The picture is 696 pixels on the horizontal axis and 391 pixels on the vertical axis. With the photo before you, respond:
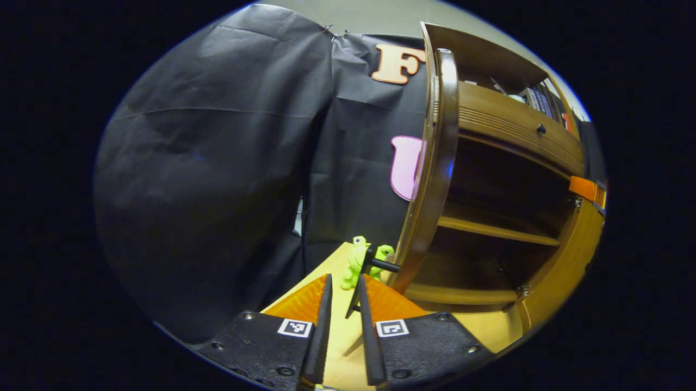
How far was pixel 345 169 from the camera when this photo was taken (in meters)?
0.757

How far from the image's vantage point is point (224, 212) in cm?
38.6

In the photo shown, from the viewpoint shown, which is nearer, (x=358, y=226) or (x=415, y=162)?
(x=415, y=162)

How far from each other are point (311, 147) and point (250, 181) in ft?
0.968

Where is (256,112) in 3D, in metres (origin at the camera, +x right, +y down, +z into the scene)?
(-0.244, -0.262, 0.374)

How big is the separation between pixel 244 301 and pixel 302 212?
57.3cm

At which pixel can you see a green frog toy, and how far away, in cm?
[355, 260], 54.0 cm

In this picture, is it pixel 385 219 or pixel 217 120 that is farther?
pixel 385 219

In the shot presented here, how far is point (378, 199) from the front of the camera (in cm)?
76.8

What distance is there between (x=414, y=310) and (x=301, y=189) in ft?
2.223

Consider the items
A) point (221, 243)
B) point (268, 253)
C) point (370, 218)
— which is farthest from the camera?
point (370, 218)

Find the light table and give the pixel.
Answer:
(337, 347)

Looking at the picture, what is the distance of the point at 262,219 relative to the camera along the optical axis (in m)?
0.540

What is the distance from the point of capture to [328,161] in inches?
27.36

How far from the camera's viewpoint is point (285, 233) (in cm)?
72.8

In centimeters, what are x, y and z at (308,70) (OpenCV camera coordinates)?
(-14.9, -55.5, 48.7)

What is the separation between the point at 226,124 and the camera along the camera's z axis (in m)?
0.311

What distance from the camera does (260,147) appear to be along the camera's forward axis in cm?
41.8

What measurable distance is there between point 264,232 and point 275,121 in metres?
0.432
